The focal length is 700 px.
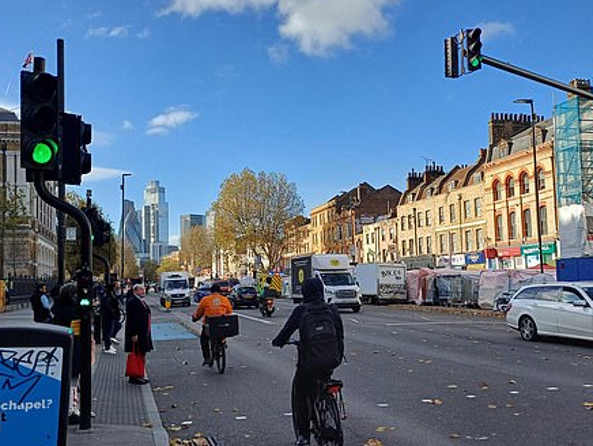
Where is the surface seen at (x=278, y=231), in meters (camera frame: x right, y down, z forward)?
(-2.02, 0.99, 77.60)

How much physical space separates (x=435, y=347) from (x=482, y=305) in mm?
17177

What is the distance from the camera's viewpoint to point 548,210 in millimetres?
49274

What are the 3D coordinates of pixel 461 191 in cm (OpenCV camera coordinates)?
(1438, -277, 6098)

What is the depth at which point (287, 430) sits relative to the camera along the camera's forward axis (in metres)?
8.19

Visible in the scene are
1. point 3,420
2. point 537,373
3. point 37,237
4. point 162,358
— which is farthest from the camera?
point 37,237

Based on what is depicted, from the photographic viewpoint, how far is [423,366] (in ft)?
44.2

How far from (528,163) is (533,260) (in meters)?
7.35

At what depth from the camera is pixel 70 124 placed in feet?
25.4

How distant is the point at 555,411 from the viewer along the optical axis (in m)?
8.78

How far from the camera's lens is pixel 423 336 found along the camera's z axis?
65.7 ft

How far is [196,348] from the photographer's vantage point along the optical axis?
18.5 meters

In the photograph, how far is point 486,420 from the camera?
328 inches

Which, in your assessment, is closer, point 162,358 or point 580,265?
point 162,358

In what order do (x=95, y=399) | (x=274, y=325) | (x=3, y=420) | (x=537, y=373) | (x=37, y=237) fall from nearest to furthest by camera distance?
(x=3, y=420)
(x=95, y=399)
(x=537, y=373)
(x=274, y=325)
(x=37, y=237)

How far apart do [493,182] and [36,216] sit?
4177 centimetres

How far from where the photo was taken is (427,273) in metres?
40.4

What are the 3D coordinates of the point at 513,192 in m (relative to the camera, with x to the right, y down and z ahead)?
(16.66, -2.34, 53.75)

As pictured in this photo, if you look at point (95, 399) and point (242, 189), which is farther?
point (242, 189)

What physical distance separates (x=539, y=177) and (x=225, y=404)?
4407 centimetres

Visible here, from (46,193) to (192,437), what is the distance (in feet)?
10.3

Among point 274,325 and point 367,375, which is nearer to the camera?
point 367,375

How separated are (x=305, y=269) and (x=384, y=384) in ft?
103
